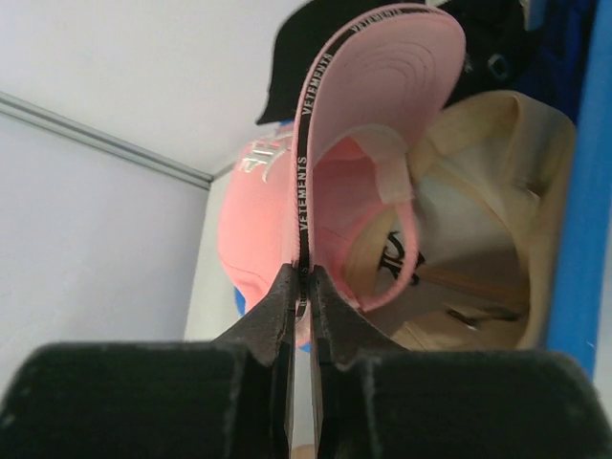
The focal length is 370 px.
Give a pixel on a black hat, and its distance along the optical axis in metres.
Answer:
[306,38], 0.399 metres

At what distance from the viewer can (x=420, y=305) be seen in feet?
1.027

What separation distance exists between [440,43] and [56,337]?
0.765 m

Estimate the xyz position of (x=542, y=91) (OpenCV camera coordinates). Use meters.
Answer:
(0.157, -0.093, 0.249)

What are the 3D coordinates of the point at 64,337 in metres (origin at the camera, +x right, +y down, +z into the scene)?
(-0.444, 0.196, 0.671)

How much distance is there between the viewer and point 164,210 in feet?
2.751

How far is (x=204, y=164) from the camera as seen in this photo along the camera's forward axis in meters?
0.851

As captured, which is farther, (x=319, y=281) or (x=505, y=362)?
(x=319, y=281)

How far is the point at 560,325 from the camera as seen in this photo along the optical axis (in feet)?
0.555

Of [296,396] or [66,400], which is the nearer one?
[66,400]

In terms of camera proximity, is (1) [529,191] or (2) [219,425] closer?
(2) [219,425]

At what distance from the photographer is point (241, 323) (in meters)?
0.089

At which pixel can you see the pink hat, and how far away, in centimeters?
[258,229], 22.8 centimeters

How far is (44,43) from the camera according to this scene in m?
0.536

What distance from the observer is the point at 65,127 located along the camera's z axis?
72.1cm

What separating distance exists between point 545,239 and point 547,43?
0.451 feet

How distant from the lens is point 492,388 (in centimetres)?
3.2

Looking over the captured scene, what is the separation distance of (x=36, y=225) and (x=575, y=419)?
829 mm

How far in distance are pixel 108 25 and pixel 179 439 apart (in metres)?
0.609

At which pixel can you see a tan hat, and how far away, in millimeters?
(497, 220), 273 millimeters
